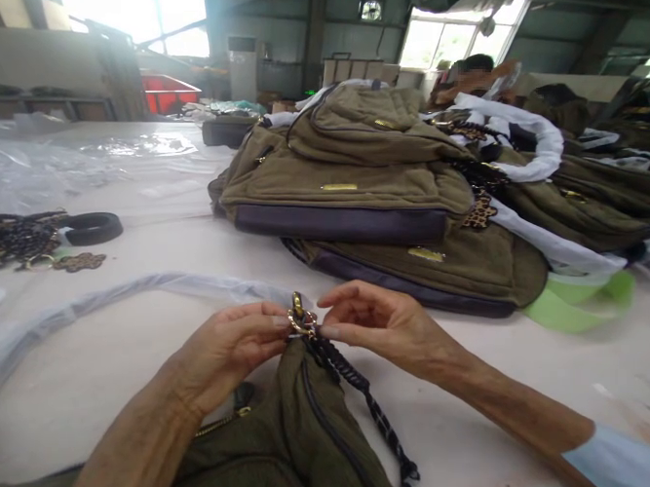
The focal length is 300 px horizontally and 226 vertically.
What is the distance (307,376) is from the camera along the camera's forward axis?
242 mm

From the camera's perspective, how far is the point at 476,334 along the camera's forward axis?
39.2 cm

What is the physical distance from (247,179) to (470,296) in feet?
1.140

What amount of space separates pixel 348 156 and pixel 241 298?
0.875ft

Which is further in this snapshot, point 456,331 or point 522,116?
point 522,116

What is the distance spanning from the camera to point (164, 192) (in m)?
0.663

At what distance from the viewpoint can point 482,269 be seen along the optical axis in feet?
1.326

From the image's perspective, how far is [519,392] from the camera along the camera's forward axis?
0.816 feet

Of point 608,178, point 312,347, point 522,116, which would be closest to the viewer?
point 312,347

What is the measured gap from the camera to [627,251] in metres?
0.561

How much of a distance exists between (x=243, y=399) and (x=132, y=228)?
0.432 m

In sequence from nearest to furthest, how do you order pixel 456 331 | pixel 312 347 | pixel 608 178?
pixel 312 347, pixel 456 331, pixel 608 178

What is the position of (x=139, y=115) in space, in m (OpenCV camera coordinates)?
(-1.427, -1.303, 2.083)

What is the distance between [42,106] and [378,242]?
8.581 ft

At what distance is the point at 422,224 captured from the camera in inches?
14.24

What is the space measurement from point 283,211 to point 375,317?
0.190 metres

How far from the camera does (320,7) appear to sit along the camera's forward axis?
15.612 ft

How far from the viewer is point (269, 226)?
0.384 m

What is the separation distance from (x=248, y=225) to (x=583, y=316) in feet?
1.453

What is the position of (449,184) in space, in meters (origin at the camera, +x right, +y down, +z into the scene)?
(0.155, -0.099, 0.393)

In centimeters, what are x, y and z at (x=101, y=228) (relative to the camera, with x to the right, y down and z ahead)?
(-38.6, -3.4, 48.8)

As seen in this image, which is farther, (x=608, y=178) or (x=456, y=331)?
(x=608, y=178)
